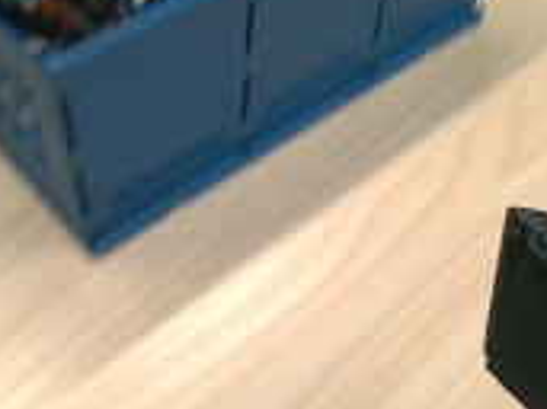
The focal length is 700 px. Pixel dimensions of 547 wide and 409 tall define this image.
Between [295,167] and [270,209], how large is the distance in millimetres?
27

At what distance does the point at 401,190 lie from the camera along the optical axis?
314 mm

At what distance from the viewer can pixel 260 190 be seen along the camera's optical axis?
308 mm

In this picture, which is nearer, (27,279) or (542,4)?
(27,279)

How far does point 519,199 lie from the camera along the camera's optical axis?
12.42 inches

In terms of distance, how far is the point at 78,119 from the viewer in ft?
0.763

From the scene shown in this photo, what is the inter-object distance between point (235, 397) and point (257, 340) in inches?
0.96

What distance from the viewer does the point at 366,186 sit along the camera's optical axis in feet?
1.029

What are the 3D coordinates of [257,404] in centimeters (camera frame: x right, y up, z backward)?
(-0.6, -7.0, -24.6)

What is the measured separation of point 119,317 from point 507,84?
224 millimetres

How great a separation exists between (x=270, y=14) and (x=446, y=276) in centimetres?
12.3

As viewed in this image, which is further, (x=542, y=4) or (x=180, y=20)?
(x=542, y=4)

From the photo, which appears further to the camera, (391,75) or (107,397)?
(391,75)

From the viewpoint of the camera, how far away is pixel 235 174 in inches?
12.30

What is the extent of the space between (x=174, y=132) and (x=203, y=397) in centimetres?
10.4

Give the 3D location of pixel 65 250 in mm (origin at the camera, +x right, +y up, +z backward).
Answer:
(-87, -19, -280)

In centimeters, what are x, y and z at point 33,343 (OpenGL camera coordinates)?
(-9.1, -5.3, -25.2)

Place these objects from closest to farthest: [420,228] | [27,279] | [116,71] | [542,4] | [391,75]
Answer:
[116,71] < [27,279] < [420,228] < [391,75] < [542,4]

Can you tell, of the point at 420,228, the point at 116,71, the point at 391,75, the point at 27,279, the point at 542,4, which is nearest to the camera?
the point at 116,71

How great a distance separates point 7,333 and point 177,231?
8.1 cm

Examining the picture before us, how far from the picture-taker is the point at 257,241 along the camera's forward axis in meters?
0.290

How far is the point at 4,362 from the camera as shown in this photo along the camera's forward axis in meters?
0.246

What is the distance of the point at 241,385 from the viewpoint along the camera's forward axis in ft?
0.820
